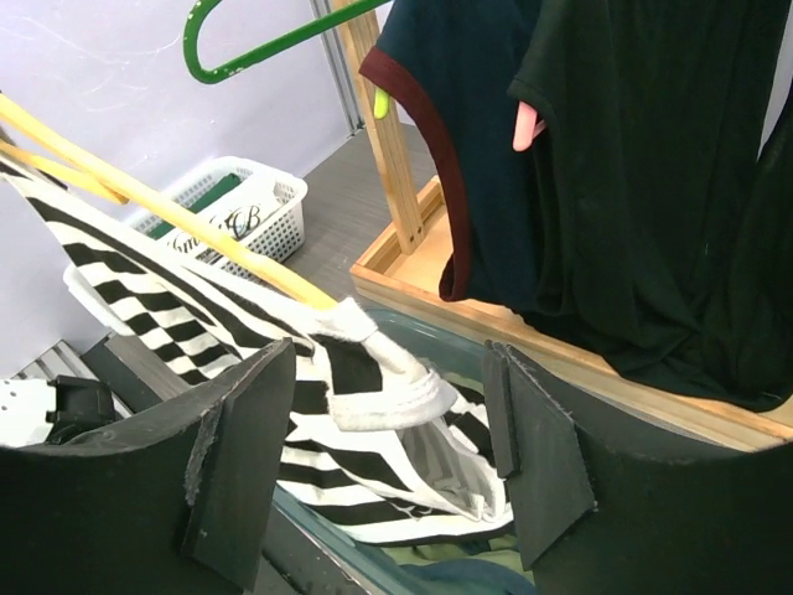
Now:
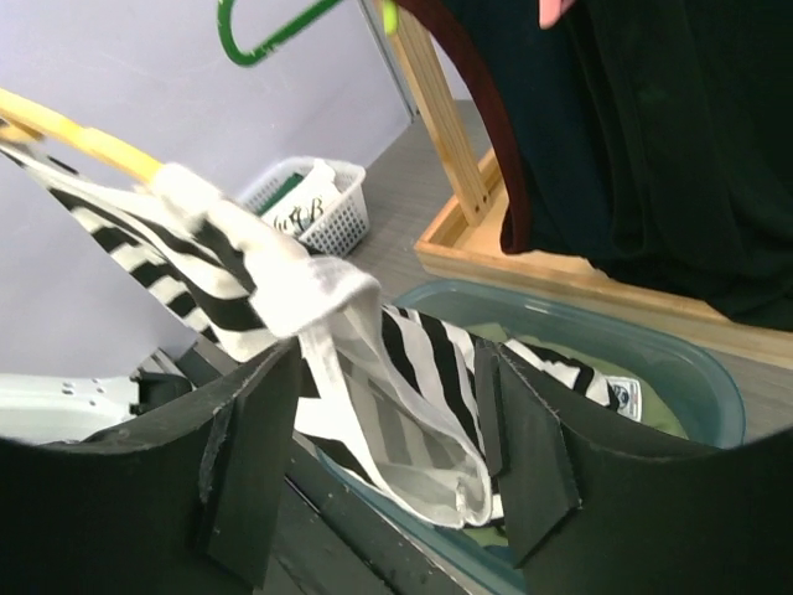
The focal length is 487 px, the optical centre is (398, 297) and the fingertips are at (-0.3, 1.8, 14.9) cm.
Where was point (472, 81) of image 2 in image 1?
[440, 159]
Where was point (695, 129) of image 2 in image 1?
[617, 235]
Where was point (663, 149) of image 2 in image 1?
[590, 244]
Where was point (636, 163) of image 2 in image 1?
[567, 249]
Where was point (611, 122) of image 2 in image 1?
[552, 214]
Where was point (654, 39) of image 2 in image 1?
[596, 166]
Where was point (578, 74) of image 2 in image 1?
[528, 168]
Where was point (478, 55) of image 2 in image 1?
[449, 139]
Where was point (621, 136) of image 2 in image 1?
[558, 226]
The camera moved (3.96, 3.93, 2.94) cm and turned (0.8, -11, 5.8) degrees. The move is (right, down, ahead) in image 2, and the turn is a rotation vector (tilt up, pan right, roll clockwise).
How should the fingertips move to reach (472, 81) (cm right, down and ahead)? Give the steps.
Match in image 1: (440, 159)
Lens distortion: small
Corrected for the turn = (440, 159) rotated by (-0.8, 11, -5.8) degrees = (522, 153)
Disparity in y = 153 − 81 = 72 px
Pixels from centre = 153 − 297 = -144 px
Depth = (focal length × move down − pixels from centre × move ahead) / disparity = (487 × 3.93 − (-144) × 2.94) / 72 = (1913.91 − (-423.36)) / 72 = 2337.27 / 72 = 32.5 cm
Right of the camera ≈ 5.0 cm
Down from the camera ≈ -14.5 cm
From the fingertips = (right, down, depth) − fingertips = (5.0, -14.5, 32.5) − (-0.3, 1.8, 14.9) = (5.3, -16.3, 17.6) cm
Between the fingers? no
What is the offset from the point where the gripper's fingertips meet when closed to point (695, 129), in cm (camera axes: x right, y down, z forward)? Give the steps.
Match in image 1: (617, 235)
Lens distortion: small
Corrected for the turn = (617, 235) rotated by (-0.8, 11, -5.8) degrees = (733, 206)
Disparity in y = 206 − 129 = 77 px
Pixels from centre = 206 − 297 = -91 px
Depth = (focal length × move down − pixels from centre × move ahead) / disparity = (487 × 3.93 − (-91) × 2.94) / 77 = (1913.91 − (-267.54)) / 77 = 2181.45 / 77 = 28.3 cm
Right of the camera ≈ 17.5 cm
Down from the camera ≈ -9.9 cm
From the fingertips = (right, down, depth) − fingertips = (17.5, -9.9, 28.3) − (-0.3, 1.8, 14.9) = (17.8, -11.7, 13.4) cm
Between the fingers? no
